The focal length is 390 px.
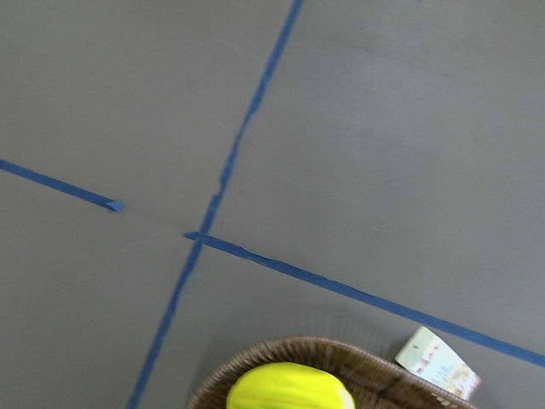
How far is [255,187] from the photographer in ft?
1.322

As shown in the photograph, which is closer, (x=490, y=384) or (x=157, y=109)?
(x=490, y=384)

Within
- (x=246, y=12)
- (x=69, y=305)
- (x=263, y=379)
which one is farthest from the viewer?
(x=246, y=12)

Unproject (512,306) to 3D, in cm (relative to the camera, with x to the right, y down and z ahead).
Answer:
(22.7, 9.8, 37.4)

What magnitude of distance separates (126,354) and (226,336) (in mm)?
101

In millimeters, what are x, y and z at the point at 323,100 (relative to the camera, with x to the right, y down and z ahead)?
(52, -107, 413)

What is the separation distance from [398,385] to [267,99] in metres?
0.299

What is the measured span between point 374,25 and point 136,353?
417mm

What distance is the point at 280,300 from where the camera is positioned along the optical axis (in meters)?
0.385

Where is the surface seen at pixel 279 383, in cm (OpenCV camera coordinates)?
(0.5, 14.8, 32.2)

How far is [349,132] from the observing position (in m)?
0.407

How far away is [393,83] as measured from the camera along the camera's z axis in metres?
0.412

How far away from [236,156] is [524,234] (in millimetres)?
296

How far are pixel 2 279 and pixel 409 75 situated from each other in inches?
18.51

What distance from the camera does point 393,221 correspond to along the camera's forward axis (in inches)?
15.40

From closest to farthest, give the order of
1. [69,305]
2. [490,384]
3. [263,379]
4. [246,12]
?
[263,379] < [490,384] < [69,305] < [246,12]

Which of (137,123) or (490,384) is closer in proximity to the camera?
(490,384)

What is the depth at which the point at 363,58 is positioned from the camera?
41.8cm

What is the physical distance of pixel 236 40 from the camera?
0.428 m

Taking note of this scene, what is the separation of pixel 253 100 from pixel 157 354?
274mm

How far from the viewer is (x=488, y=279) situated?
37.9cm

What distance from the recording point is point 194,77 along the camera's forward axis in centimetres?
42.4

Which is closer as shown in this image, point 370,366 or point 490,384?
point 370,366
